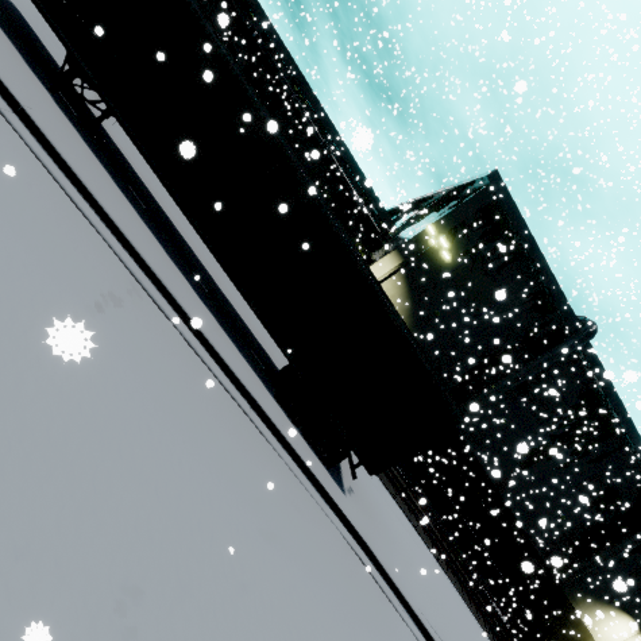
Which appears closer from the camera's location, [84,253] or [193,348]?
[84,253]

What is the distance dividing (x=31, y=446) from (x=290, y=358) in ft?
23.8

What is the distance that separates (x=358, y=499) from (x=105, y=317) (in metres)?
9.05

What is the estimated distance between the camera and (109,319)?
619 centimetres

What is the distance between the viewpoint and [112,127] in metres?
15.1

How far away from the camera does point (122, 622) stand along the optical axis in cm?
321

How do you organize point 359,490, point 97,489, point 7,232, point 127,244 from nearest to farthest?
1. point 97,489
2. point 7,232
3. point 127,244
4. point 359,490

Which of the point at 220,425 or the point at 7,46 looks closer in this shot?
the point at 220,425

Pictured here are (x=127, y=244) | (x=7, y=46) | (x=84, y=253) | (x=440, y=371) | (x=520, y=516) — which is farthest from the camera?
(x=520, y=516)

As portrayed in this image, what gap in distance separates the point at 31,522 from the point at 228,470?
12.2 ft

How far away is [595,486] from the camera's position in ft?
114

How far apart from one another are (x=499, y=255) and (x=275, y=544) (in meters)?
28.7

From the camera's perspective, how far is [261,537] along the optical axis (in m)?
6.17

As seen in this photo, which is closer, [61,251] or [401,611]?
[61,251]

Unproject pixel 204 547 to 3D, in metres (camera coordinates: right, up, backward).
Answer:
(-1.37, -2.67, -4.78)

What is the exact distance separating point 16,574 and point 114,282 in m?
5.18

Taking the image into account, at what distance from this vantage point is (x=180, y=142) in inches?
385

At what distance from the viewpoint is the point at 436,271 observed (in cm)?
3094

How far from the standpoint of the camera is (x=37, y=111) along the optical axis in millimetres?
8096

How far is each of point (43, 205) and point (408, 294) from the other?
87.4 ft

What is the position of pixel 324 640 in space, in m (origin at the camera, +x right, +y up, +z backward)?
(0.05, -4.69, -5.97)

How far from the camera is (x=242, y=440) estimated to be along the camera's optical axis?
7852 mm

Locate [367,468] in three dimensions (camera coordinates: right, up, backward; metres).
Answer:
(1.20, -3.89, -11.06)
